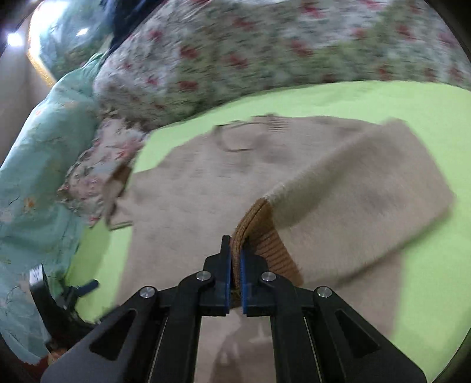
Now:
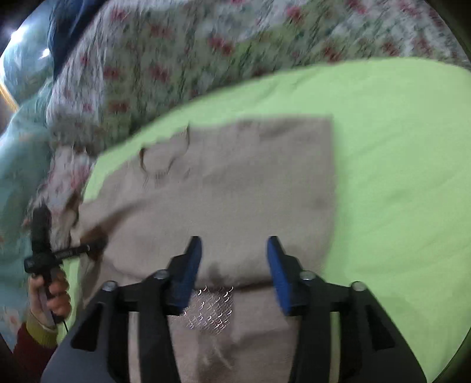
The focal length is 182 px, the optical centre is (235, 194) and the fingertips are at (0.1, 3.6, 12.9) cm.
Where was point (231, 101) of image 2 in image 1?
[305, 98]
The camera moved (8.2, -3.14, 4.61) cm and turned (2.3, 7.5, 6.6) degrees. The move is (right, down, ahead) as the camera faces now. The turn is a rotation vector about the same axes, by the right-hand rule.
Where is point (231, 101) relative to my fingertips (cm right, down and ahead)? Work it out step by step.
Same point in image 1: (305, 98)
Lens distortion: too large to triangulate
Depth by eye ≈ 28.1 cm
Right of the camera ≈ -0.6 cm
Down from the camera ≈ -15.8 cm
From the fingertips = (right, down, depth) - fingertips = (-0.6, -15.8, 28.1) - (0.1, 3.6, 12.9) = (-0.7, -19.4, 15.2) cm
Would the fingertips close on that exact spot? no
